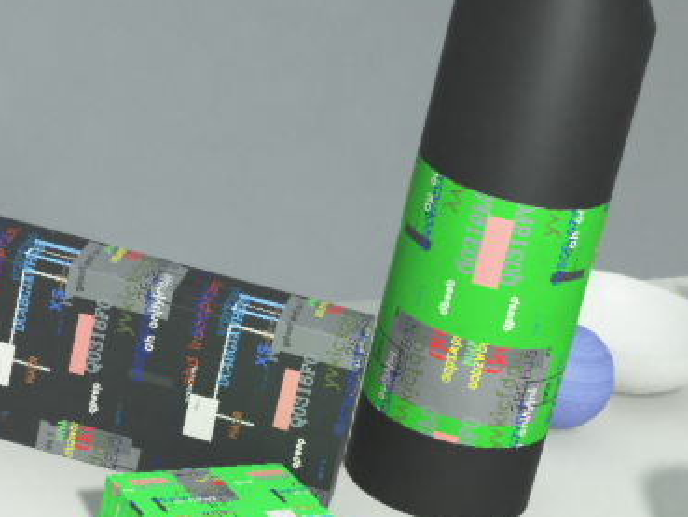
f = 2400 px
The bottle at pixel x=508, y=198 sits 101.7 cm from the camera.
The spot at pixel x=360, y=512 is at a depth of 106.5 cm.
The depth of the spot at pixel x=618, y=2 is 99.9 cm.
Looking through the camera, the spot at pixel x=468, y=288 is about 103.3 cm away.
The distance from the spot at pixel x=362, y=488 to the bottle at pixel x=508, y=198 is 15.9 cm.
The spot at pixel x=362, y=488 has a depth from the camera of 108.5 cm.
